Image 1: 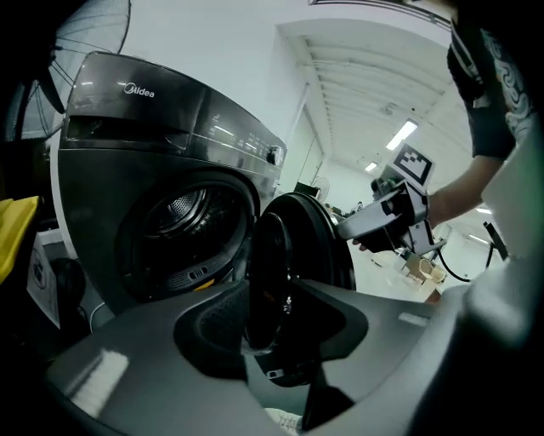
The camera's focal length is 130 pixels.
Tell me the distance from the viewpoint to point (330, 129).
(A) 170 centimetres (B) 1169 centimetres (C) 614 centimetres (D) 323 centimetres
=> D
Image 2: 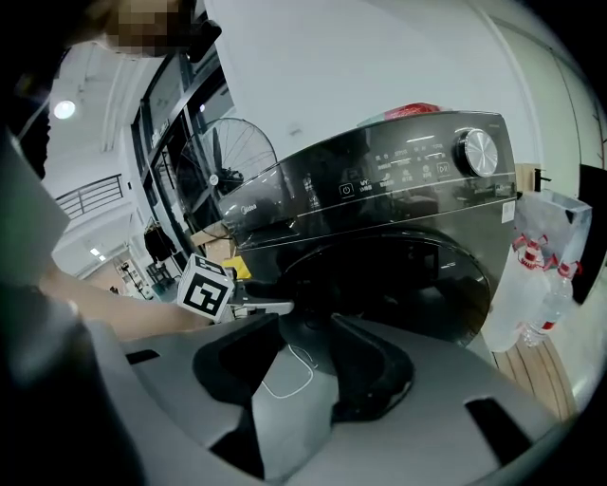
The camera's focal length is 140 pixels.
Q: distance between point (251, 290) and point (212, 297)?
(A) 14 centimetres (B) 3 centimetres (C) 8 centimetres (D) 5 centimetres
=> C
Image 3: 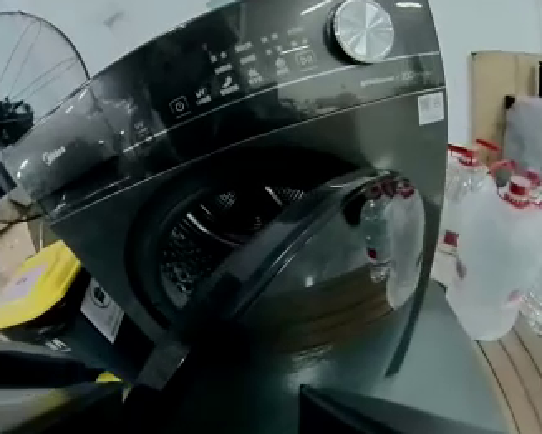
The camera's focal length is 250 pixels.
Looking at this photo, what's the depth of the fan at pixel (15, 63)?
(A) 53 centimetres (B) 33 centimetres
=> A
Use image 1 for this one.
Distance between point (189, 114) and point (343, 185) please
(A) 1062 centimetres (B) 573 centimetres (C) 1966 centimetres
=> B
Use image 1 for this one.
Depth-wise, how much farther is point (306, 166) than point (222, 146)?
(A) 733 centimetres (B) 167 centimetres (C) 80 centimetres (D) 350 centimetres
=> D
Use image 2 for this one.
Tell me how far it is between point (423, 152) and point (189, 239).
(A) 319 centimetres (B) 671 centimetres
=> A
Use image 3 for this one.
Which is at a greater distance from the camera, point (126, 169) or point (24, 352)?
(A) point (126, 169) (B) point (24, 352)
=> A
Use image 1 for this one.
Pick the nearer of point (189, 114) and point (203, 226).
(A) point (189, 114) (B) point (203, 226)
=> A
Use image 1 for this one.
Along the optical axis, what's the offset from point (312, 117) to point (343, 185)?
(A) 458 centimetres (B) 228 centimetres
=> B
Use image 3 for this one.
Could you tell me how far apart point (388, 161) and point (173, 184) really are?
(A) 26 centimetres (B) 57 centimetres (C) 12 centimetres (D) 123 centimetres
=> A
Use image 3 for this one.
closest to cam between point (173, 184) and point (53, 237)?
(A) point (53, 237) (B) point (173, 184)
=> B
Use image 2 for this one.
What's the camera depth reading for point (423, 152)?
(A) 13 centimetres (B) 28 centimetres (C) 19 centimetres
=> A
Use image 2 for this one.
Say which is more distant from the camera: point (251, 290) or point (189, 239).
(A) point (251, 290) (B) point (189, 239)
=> B
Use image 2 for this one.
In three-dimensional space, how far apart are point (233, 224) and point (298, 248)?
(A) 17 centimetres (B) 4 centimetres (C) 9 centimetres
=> A
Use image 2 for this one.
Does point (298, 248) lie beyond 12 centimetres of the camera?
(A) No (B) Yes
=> B
